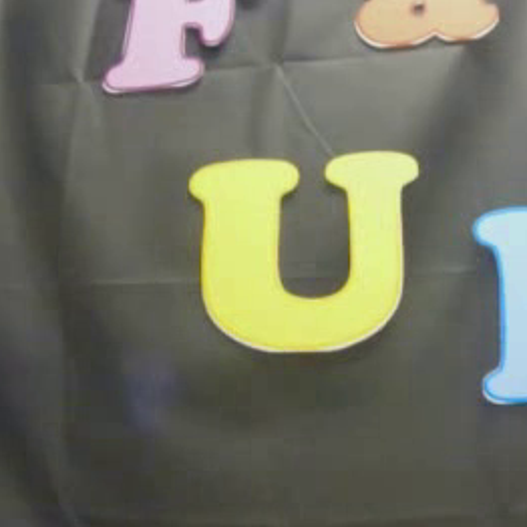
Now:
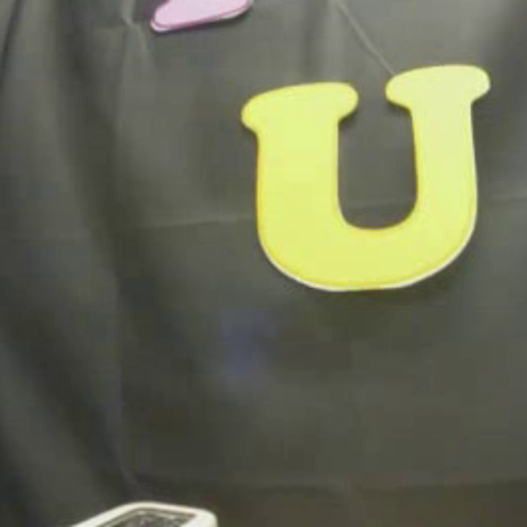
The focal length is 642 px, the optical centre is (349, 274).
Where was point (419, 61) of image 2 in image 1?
[356, 145]
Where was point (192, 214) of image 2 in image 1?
[137, 274]
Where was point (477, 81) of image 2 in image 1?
[408, 168]
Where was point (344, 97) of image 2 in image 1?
[287, 175]
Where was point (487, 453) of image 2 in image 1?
[406, 494]
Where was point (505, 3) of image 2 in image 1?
[436, 93]
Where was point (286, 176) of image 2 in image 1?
[231, 245]
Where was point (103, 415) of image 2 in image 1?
[47, 458]
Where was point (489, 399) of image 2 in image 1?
[408, 447]
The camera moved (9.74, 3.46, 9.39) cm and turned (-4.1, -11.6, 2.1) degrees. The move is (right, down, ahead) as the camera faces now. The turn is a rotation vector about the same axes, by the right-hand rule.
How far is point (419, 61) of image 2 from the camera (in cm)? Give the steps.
In image 1: (356, 145)
Lens distortion: too large to triangulate
Depth by eye: about 86.1 cm
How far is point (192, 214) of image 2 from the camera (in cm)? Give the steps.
In image 1: (137, 274)
Lens distortion: too large to triangulate
Depth by eye: about 90.2 cm
